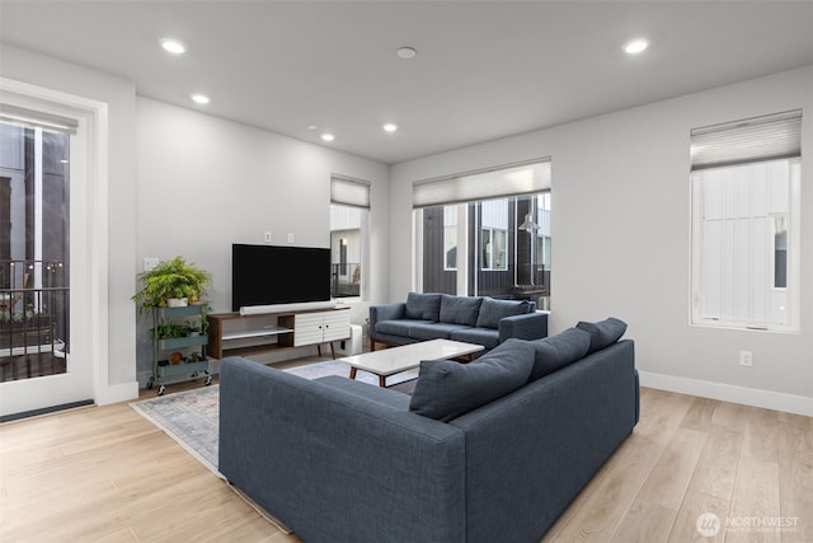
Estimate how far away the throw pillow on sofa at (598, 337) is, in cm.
242.2
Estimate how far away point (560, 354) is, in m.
1.968
